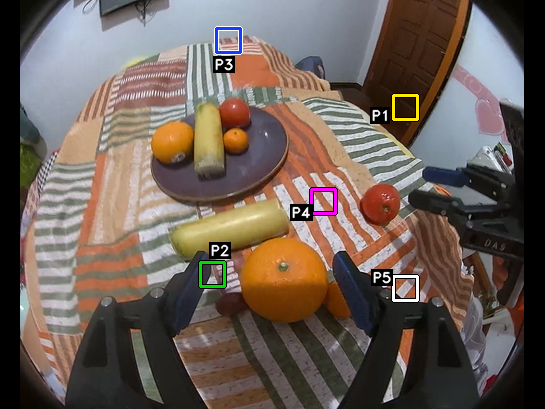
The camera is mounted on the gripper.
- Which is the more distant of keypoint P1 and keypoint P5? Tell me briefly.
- keypoint P1
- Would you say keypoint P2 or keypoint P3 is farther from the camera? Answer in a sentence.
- Keypoint P3 is further.
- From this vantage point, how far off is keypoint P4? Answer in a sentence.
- The camera is 204 millimetres from keypoint P4.
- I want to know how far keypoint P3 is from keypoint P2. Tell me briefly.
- Straight line: 671 millimetres.
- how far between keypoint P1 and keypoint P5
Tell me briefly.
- About 1952 millimetres, straight-line.
